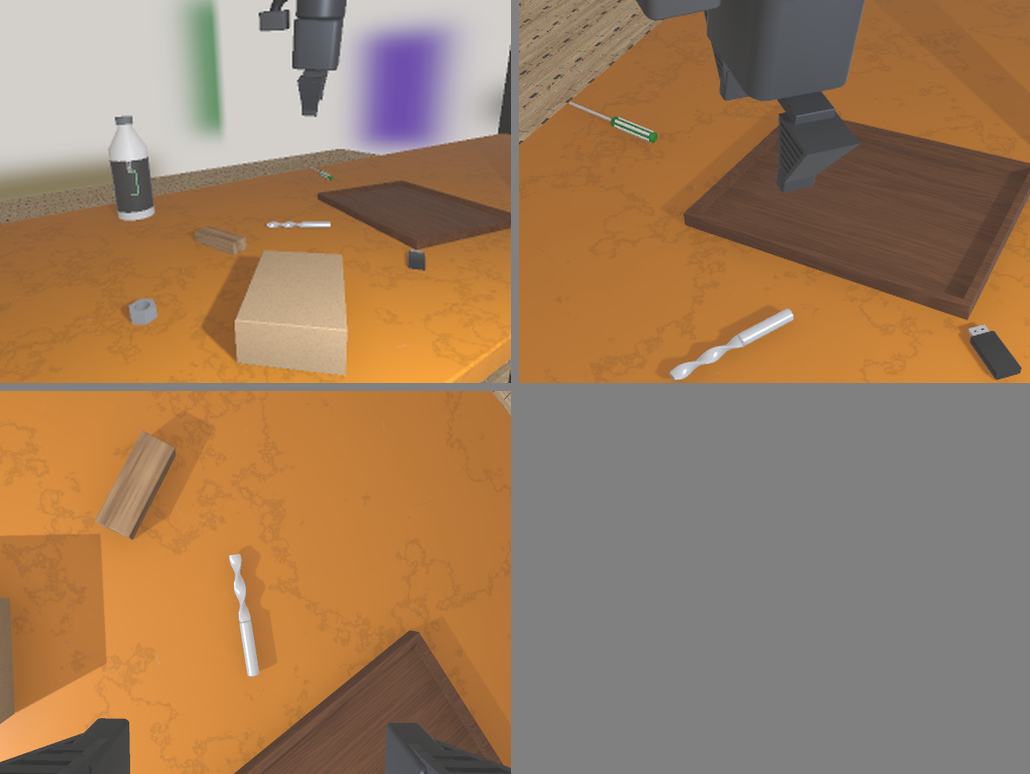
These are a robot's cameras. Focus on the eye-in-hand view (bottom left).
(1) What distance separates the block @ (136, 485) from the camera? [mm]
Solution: Somewhere near 271 mm.
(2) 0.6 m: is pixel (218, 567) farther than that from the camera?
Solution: no
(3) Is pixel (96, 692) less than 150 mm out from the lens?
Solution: no
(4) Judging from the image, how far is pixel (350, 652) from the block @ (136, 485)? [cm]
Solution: Close to 24.2 cm.
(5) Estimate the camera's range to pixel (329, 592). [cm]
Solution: 32.1 cm.
